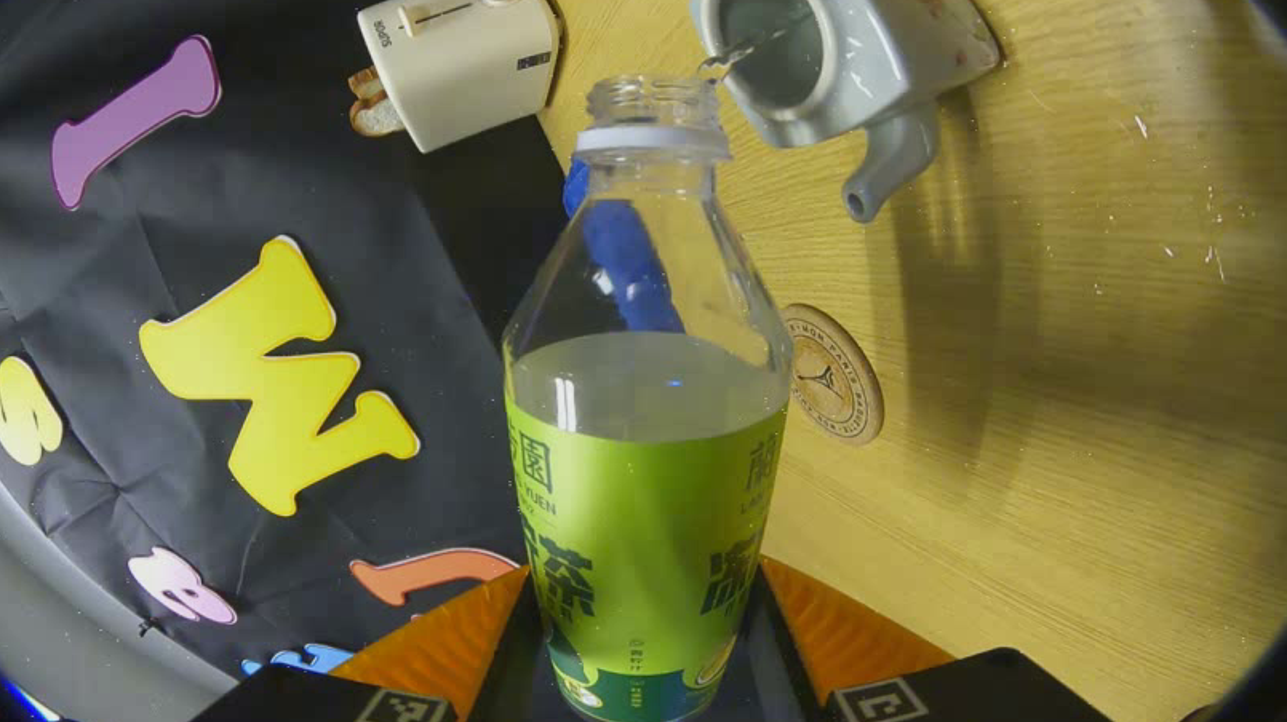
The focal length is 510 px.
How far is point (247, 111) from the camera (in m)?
0.403
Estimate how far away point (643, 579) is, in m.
0.092
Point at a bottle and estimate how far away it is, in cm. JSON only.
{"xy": [645, 345], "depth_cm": 8.4}
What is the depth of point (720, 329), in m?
0.087
